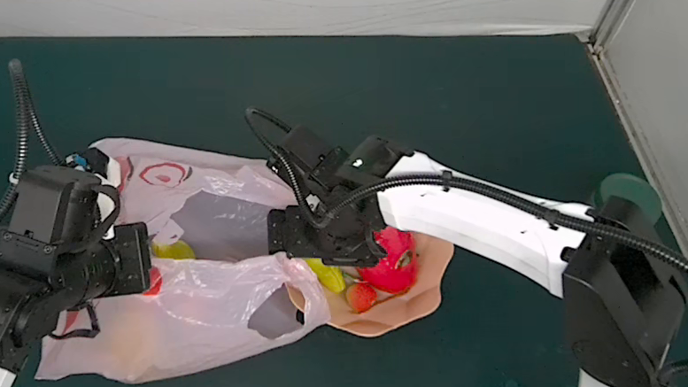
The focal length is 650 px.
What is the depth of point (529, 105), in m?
1.156
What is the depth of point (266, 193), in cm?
83.9
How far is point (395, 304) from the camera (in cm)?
87.9
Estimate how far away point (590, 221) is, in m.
0.507
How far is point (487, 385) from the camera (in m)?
0.838
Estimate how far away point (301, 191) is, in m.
0.691
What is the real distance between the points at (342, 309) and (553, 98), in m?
0.581
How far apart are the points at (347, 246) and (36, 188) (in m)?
0.361
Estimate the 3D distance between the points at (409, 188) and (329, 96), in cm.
59.1
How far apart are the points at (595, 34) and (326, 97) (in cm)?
55.9
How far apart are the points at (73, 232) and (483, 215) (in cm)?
34.7
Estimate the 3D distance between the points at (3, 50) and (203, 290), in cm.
75.1
